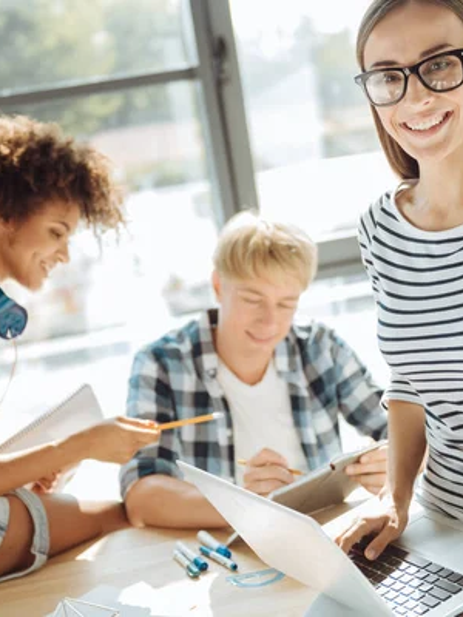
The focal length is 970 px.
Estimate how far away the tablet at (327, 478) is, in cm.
176.3
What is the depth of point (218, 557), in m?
1.65
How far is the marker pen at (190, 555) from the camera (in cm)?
165.8
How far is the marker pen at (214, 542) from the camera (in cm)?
170.1
